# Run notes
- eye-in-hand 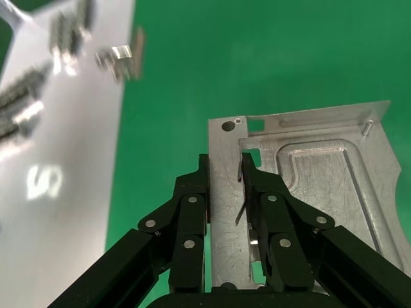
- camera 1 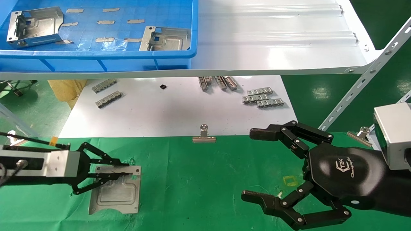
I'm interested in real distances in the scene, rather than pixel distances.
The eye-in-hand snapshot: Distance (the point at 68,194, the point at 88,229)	6.8 centimeters
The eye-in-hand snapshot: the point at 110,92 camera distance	44.5 centimeters
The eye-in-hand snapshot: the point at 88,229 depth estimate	35.7 centimeters
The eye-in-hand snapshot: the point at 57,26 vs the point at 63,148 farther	the point at 57,26
